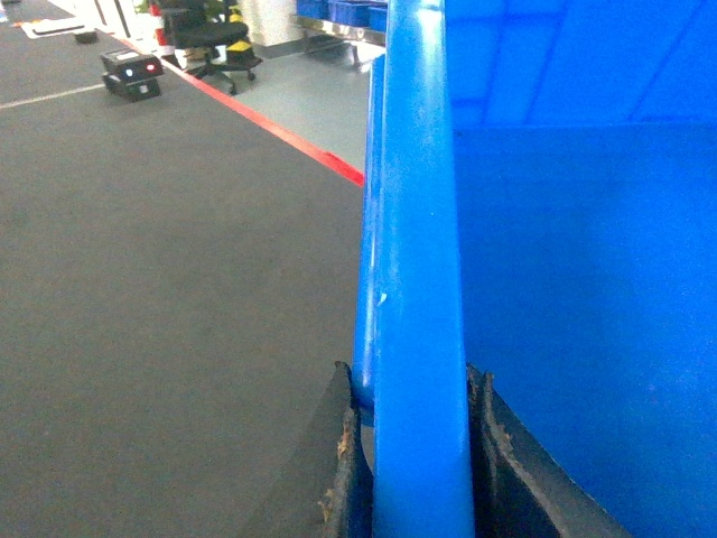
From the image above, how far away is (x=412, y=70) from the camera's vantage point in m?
0.11

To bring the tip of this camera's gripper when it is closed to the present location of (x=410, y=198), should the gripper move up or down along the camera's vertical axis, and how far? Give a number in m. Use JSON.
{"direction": "up", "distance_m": 0.038}

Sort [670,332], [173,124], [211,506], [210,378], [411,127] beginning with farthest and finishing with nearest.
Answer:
[173,124]
[210,378]
[211,506]
[670,332]
[411,127]

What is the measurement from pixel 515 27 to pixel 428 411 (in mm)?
221

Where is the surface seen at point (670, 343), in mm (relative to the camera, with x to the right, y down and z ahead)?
(161, 36, 241)

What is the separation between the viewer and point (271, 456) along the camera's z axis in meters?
0.37

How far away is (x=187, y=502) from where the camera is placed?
0.34m

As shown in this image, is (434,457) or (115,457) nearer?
(434,457)

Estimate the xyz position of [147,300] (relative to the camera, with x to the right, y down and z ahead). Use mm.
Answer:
(-260, 28, 524)

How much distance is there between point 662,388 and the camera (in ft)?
0.76

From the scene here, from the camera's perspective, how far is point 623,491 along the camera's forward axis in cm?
20.8

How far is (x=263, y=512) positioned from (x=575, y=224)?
10.13 inches

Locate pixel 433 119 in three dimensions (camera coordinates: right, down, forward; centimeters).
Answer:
(1.4, -3.6, 10.2)

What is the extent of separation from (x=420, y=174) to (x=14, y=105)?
4.444 feet

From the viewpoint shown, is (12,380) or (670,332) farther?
(12,380)

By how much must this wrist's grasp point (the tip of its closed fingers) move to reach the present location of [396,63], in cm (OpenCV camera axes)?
(-0.2, -7.7, 1.5)

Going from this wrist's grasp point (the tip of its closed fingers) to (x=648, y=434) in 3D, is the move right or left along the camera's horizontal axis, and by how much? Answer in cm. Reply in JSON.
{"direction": "right", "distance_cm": 12.8}

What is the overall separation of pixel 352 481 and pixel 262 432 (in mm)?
342

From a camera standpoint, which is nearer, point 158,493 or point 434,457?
point 434,457

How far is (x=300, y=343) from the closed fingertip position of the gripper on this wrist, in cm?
37.6

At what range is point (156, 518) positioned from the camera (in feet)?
1.08

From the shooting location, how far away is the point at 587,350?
9.47 inches

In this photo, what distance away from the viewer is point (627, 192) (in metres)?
0.28

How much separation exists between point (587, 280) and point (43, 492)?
419mm

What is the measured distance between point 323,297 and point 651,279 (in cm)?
33.8

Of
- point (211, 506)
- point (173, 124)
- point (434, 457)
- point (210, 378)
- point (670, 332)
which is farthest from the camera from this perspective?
point (173, 124)

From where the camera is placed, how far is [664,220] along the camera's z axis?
27.0cm
